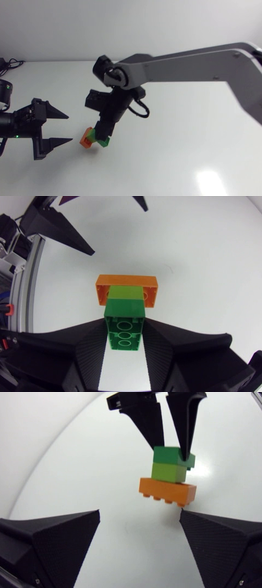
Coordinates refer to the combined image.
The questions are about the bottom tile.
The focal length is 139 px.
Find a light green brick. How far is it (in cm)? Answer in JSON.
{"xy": [168, 471], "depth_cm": 14.7}
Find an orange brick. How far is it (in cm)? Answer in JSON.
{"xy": [168, 492], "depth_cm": 14.6}
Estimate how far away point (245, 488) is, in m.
0.186
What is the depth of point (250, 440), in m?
0.232
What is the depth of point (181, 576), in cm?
15.2
